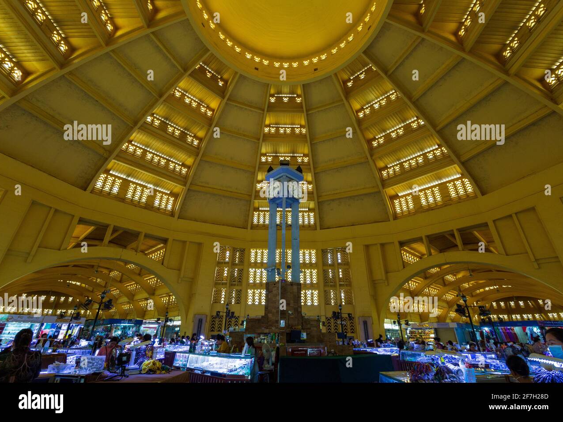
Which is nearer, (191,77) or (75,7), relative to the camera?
(75,7)

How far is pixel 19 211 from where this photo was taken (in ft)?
49.1

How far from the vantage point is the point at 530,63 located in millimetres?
13362

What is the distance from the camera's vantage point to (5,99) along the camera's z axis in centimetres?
1327

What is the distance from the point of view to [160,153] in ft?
70.6

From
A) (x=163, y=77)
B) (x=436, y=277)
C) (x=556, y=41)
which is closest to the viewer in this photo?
(x=556, y=41)

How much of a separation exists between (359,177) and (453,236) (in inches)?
418

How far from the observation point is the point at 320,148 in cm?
2268

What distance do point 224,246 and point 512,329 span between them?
106 feet

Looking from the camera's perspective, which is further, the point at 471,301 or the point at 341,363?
the point at 471,301

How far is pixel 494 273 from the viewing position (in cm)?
2728

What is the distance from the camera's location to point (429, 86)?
1700 cm

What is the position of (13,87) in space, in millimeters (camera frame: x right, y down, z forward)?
(-13678, -6287, 13350)

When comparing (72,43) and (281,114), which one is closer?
(72,43)

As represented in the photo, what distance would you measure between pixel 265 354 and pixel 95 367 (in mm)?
5947

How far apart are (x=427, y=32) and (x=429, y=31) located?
0.28 m

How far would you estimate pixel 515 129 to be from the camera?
15633 millimetres

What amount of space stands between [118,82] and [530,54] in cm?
2288

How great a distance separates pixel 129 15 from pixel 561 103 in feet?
76.6

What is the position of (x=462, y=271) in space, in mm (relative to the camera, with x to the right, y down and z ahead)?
(22307, 7502, 31920)

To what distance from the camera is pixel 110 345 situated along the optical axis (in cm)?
532

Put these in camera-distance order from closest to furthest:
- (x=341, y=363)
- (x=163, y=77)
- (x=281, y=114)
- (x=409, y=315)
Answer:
(x=341, y=363) < (x=163, y=77) < (x=281, y=114) < (x=409, y=315)

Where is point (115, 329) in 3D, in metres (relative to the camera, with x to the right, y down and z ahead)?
(-20.28, 14.59, 32.00)
